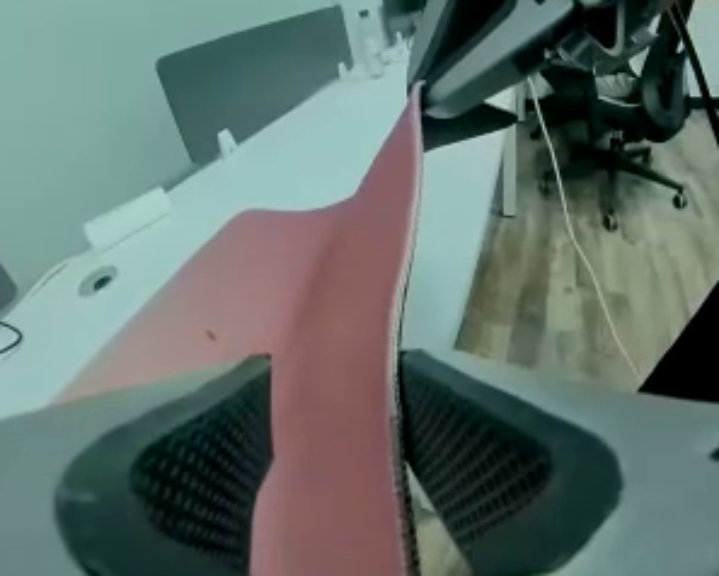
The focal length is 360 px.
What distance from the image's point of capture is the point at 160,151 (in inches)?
34.22

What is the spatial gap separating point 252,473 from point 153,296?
1.258ft

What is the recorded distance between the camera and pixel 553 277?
4.270ft

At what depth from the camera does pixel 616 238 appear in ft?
4.42

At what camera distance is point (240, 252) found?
445 mm

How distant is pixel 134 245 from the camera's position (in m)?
0.53

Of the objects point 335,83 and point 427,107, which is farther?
point 335,83

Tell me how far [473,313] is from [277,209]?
0.92 m

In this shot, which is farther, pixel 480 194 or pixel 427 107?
pixel 480 194

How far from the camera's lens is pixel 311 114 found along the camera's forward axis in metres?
0.86

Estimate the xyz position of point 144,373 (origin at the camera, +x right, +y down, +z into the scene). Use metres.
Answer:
(-0.202, 0.091, 0.329)

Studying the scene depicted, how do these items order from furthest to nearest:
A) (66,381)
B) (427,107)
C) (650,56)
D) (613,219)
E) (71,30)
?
(613,219) → (650,56) → (71,30) → (66,381) → (427,107)

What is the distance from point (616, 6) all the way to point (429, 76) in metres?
0.11

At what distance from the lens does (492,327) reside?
1211 millimetres

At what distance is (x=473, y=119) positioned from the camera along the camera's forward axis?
196 millimetres

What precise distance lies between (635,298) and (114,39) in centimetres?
176.9

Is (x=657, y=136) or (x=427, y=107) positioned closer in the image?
(x=427, y=107)

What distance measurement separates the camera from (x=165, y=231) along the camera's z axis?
0.55 meters

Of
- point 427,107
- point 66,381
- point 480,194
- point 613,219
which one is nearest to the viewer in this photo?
point 427,107

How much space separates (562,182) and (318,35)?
4.580 ft

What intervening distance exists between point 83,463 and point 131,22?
105.8 centimetres

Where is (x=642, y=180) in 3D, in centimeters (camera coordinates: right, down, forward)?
(142.9, -44.8, 154.0)

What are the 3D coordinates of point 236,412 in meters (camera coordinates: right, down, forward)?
(-0.033, 0.035, 0.100)
